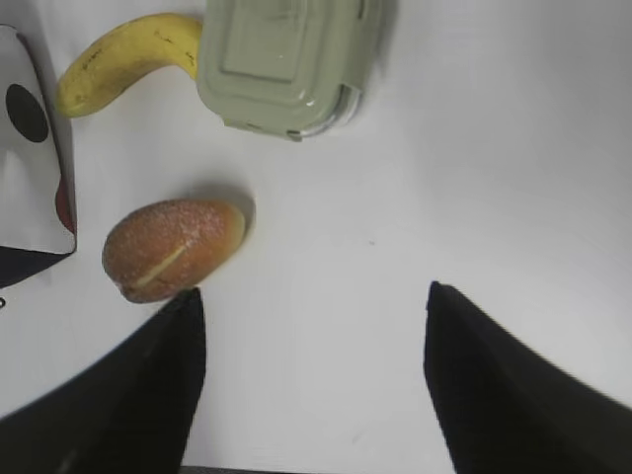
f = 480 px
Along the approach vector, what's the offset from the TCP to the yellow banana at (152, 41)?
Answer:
Roughly 27.1 cm
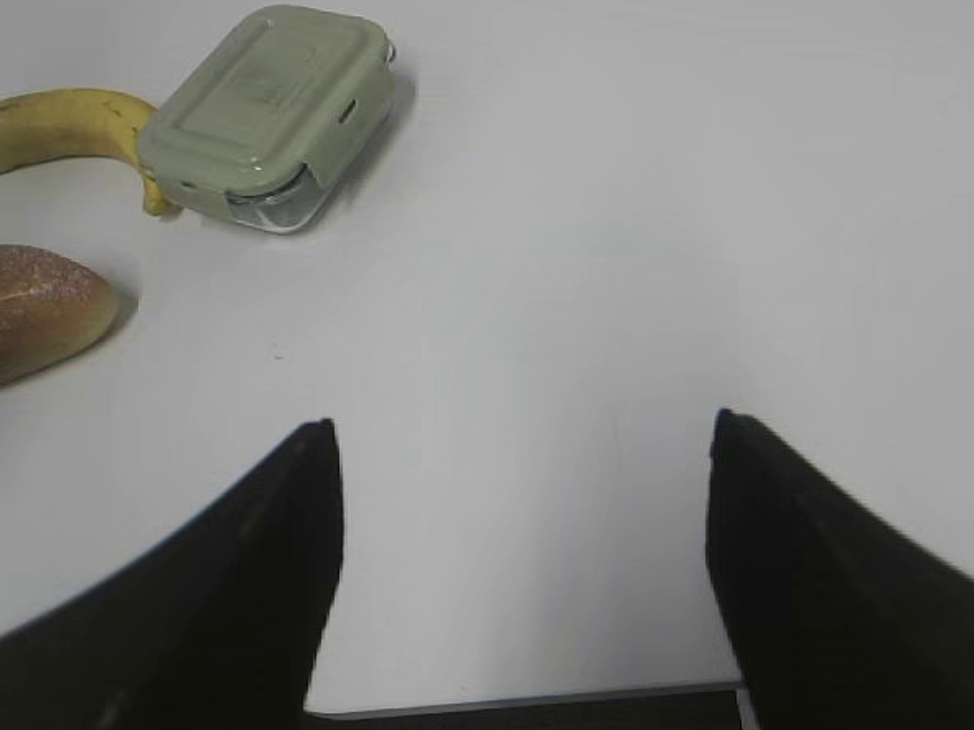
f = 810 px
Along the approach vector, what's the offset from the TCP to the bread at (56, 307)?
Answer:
Roughly 26.1 cm
